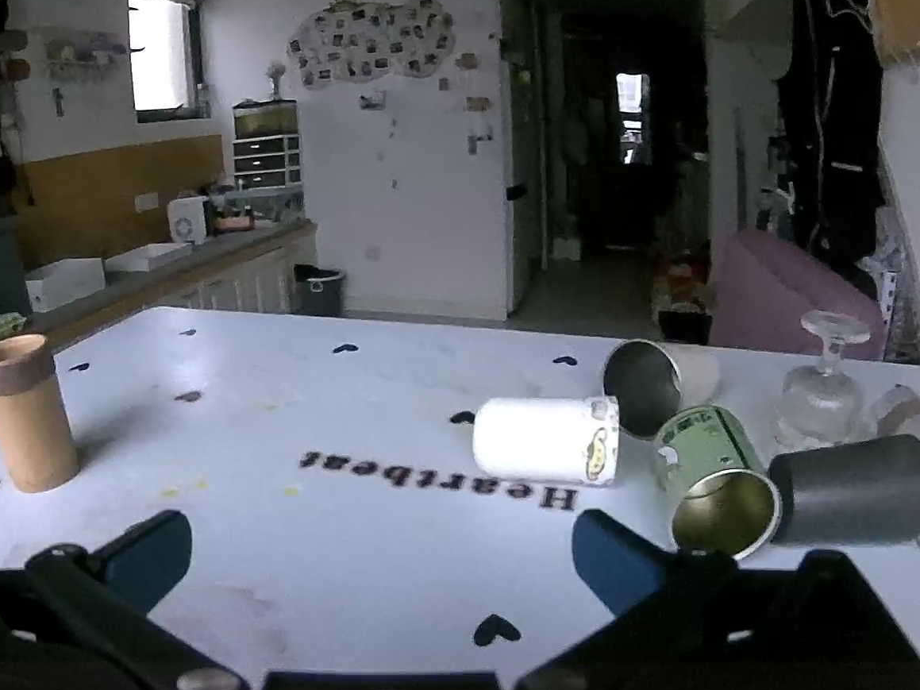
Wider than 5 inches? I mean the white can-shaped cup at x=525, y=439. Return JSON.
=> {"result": false}
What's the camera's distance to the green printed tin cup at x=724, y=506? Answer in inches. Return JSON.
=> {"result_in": 11.9}
